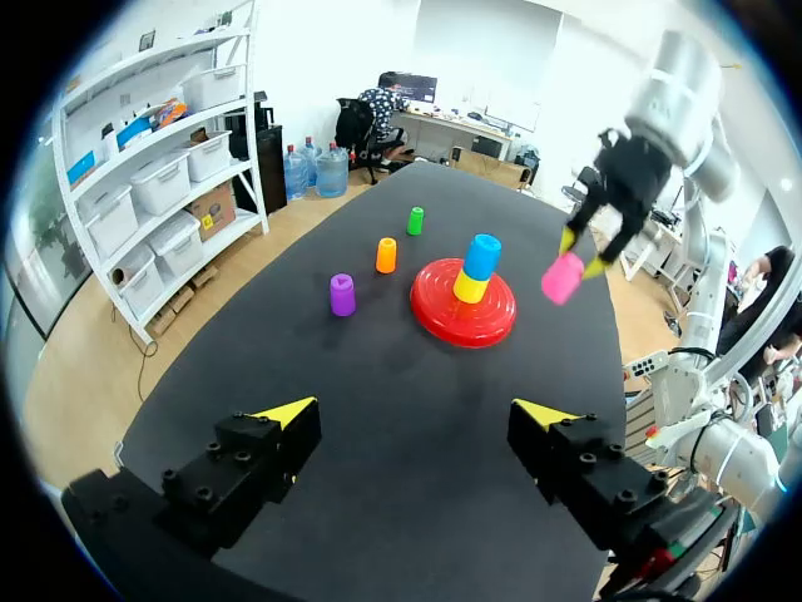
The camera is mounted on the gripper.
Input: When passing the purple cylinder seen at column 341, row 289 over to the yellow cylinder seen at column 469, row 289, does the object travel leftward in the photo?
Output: no
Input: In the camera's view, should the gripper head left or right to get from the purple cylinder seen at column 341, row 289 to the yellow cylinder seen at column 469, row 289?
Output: right
